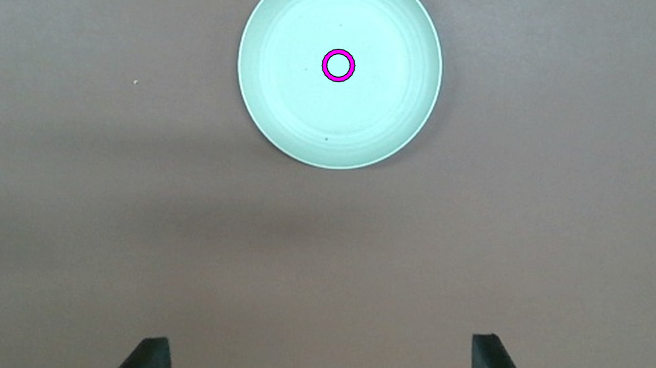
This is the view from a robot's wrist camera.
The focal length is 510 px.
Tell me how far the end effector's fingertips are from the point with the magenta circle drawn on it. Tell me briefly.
Close to 446 mm.
